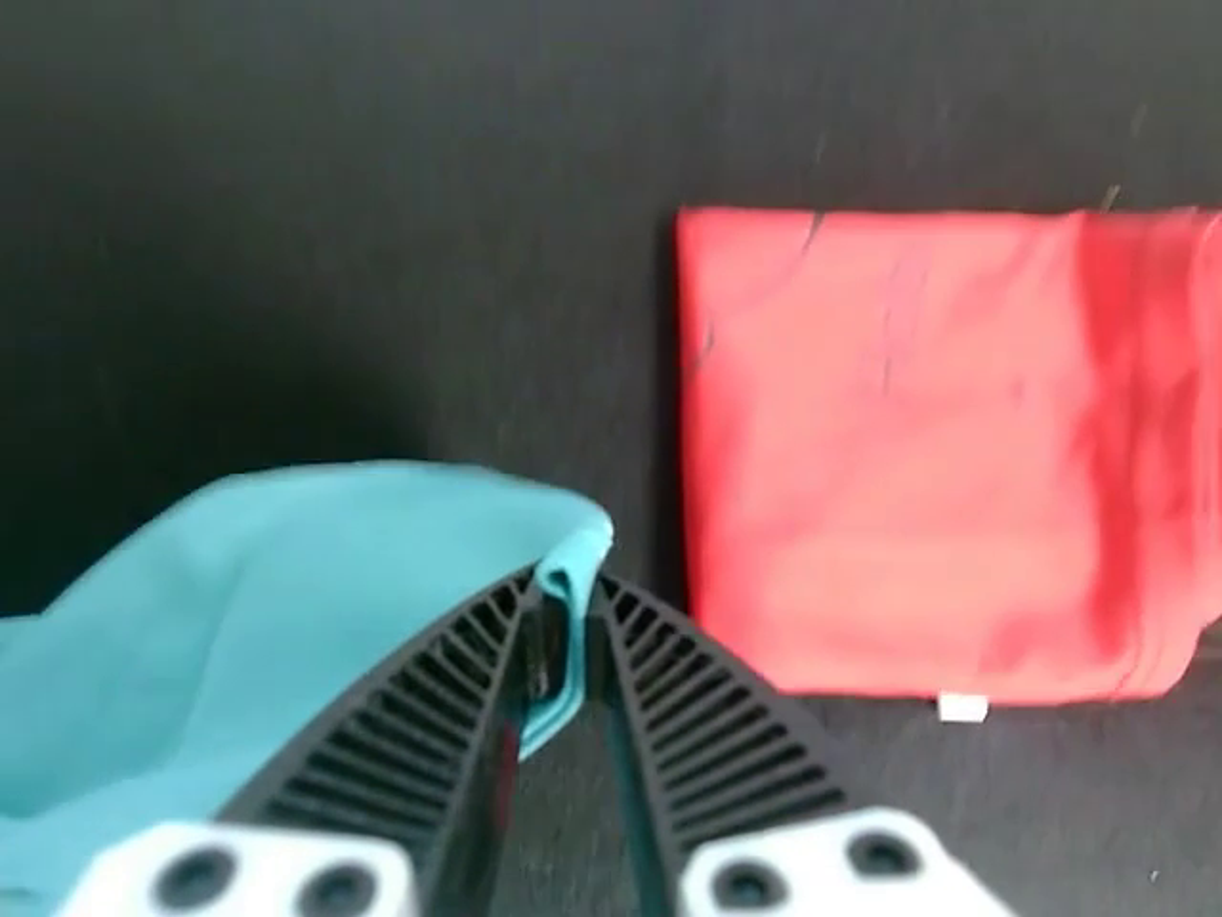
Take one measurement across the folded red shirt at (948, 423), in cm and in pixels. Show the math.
Real span ≈ 15.4 cm
Endpoints: (948, 214), (948, 692)
Span in the image = 692 - 214 = 478 px
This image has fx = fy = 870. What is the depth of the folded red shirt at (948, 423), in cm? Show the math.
Depth = focal length × real span / span in the image = 870 × 15.4 / 478 = 28.0 cm
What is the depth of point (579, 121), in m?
0.301
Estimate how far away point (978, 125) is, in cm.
30.4
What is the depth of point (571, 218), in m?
0.294
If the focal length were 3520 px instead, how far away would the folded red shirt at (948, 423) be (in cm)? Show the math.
Depth = focal length × real span / span in the image = 3520 × 15.4 / 478 = 113.4 cm
